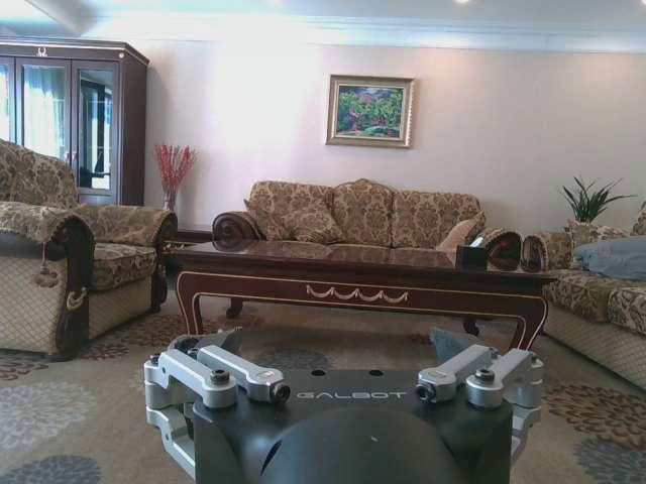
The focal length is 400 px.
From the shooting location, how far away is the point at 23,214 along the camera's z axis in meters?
1.52

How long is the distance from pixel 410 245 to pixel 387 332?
1.16 m

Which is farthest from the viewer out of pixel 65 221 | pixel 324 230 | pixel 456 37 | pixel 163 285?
pixel 456 37

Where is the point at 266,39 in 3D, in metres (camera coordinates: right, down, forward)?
(-0.487, -1.956, 3.747)

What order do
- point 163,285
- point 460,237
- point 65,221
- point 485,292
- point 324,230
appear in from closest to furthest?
point 65,221 < point 485,292 < point 163,285 < point 460,237 < point 324,230

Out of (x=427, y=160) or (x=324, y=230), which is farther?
(x=427, y=160)

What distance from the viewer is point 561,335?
90.91 inches

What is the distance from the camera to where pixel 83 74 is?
3.49 meters

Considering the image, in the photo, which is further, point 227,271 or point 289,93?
point 289,93

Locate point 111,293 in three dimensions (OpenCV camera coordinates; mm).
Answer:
(-1062, 254, 2023)

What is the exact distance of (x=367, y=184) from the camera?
361.8 centimetres

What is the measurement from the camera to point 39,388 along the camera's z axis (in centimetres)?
146.6

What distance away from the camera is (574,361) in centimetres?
210.9

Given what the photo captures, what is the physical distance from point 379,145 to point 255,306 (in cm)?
195.2

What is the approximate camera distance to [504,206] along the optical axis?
3.73 meters

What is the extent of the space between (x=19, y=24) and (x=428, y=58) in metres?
3.89

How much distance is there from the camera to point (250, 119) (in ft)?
12.55

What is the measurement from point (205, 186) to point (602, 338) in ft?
11.09

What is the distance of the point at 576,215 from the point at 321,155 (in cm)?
235.4

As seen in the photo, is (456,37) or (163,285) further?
(456,37)

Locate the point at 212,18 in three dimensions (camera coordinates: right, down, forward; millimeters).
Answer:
(-1012, -2173, 3763)

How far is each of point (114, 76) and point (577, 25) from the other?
416.8 centimetres

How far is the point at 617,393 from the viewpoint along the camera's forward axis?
1726 mm
